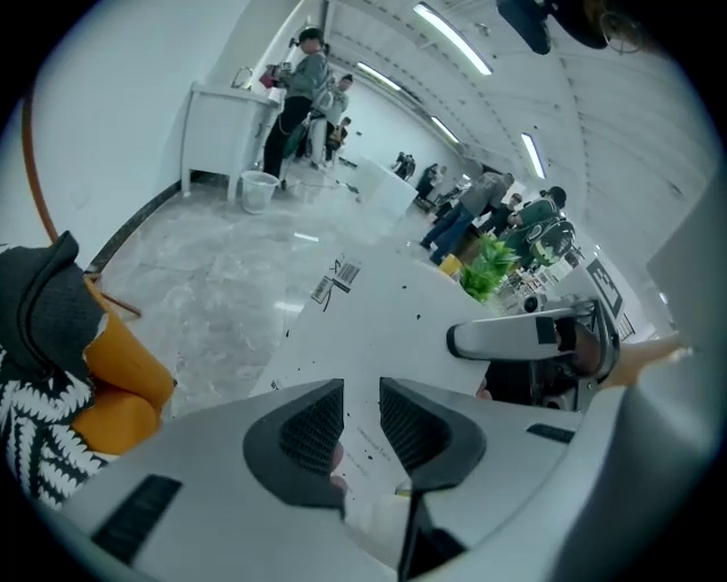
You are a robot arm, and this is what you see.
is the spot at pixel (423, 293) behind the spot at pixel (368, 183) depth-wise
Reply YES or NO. NO.
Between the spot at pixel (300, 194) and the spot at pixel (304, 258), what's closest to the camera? The spot at pixel (304, 258).
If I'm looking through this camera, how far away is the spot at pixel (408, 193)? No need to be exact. 3.0 m.
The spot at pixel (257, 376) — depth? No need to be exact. 0.5 m.
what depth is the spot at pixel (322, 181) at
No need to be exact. 2.4 m.
